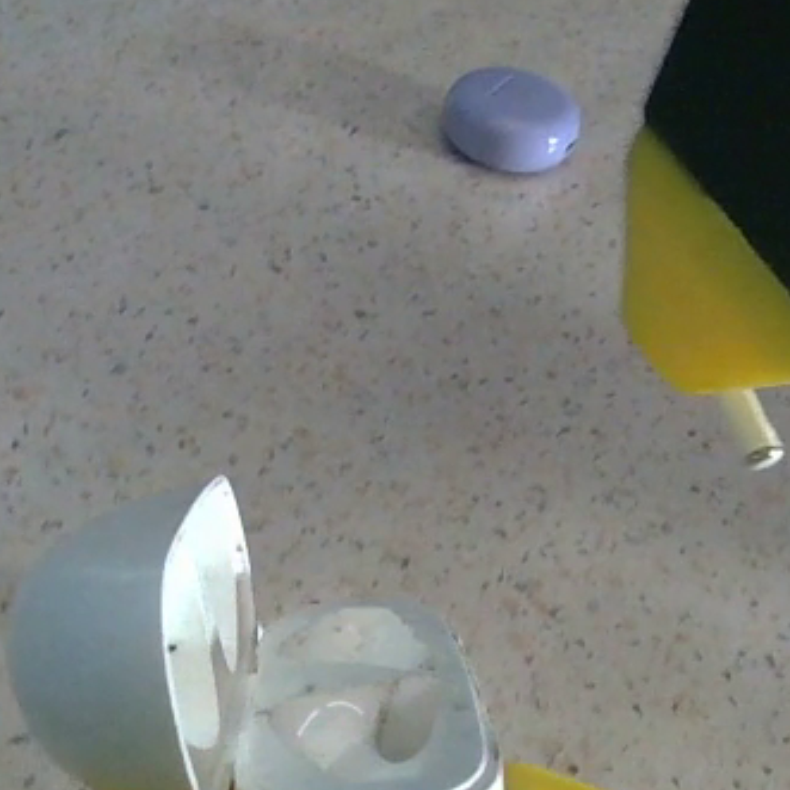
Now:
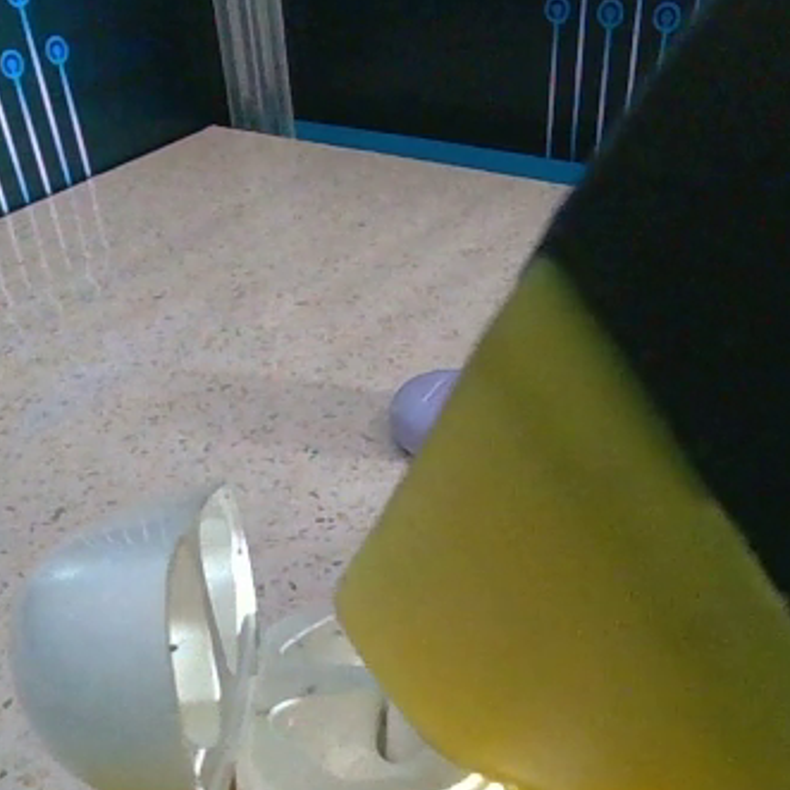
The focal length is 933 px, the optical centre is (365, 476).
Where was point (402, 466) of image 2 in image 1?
[450, 166]
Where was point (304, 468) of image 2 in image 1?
[341, 144]
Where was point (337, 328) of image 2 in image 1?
[386, 10]
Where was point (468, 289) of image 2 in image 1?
[532, 3]
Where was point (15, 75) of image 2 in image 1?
out of view
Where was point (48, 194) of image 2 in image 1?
out of view
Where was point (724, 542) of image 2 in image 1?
moved
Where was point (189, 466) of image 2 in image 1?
[213, 116]
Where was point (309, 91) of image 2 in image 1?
out of view
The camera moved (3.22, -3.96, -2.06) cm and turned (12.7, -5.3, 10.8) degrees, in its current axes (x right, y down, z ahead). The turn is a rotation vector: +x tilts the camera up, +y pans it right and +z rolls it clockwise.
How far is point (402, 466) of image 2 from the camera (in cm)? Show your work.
In image 1: (450, 166)
Lens distortion: small
Corrected for the turn = (450, 166) rotated by (-12.7, 5.3, -10.8) degrees = (493, 362)
Disparity in y = 362 - 466 = -104 px
Pixels from centre = 362 - 476 = -114 px
Depth = (focal length · move down - pixels from centre · move ahead) / disparity = (933 · (-3.96) - (-114) · (-2.06)) / (-104) = (-3694.68 - 234.84) / (-104) = -3929.52 / (-104) = 37.8 cm
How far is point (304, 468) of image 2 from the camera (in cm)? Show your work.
In image 1: (341, 144)
Lens distortion: small
Corrected for the turn = (341, 144) rotated by (-12.7, 5.3, -10.8) degrees = (386, 364)
Disparity in y = 364 - 468 = -104 px
Pixels from centre = 364 - 476 = -112 px
Depth = (focal length · move down - pixels from centre · move ahead) / disparity = (933 · (-3.96) - (-112) · (-2.06)) / (-104) = (-3694.68 - 230.72) / (-104) = -3925.4 / (-104) = 37.7 cm
